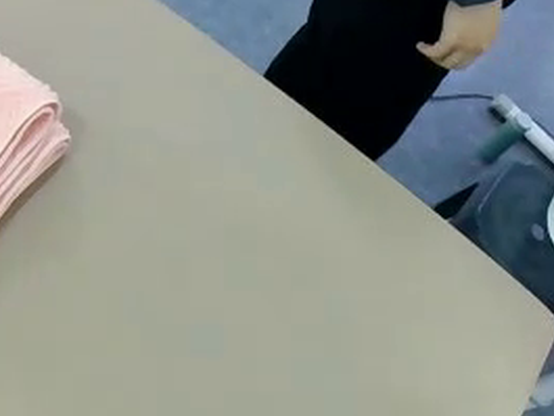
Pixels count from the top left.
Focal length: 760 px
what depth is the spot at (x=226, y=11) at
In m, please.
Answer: 1.935 metres.
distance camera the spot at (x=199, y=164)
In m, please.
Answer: 0.695 metres, roughly.
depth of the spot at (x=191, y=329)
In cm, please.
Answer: Around 62.5 centimetres.
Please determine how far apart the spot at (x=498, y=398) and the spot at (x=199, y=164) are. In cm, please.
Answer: The distance is about 36.4 centimetres.
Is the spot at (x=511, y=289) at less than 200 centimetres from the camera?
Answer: yes
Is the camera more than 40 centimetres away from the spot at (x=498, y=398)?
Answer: yes
